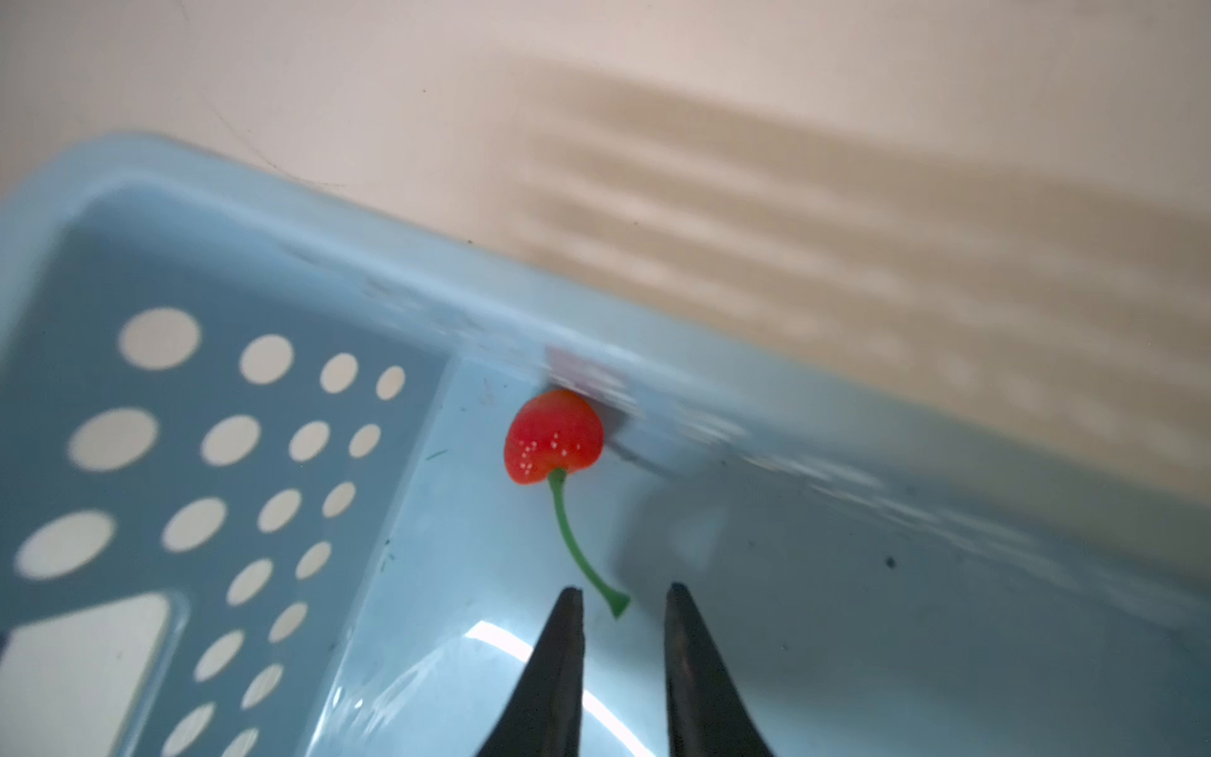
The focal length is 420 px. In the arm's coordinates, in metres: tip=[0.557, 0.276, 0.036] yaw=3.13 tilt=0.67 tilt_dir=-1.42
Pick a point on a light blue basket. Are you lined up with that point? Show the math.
Light blue basket: at (918, 626)
Where the gripper would land if it went straight down: (619, 590)
Gap right in the picture ≈ 0.074 m
Gap up in the picture ≈ -0.004 m
Picture right, in the arm's axes = (cos(yaw), sin(yaw)) = (cos(3.13), sin(3.13)) = (-1.000, 0.012)
Picture up, in the arm's axes = (-sin(yaw), cos(yaw)) = (-0.012, -1.000)
Move = gap right × picture right + gap up × picture up = 0.074 × (-1.000, 0.012) + (-0.004) × (-0.012, -1.000) = (-0.074, 0.005) m
Target = tip + move = (0.557, 0.276) + (-0.074, 0.005) = (0.483, 0.281) m
Length of the move = √((-0.074)² + 0.005²) = 0.074 m
Lined up (within 0.02 m)? 0.074 ≥ 0.02, so no
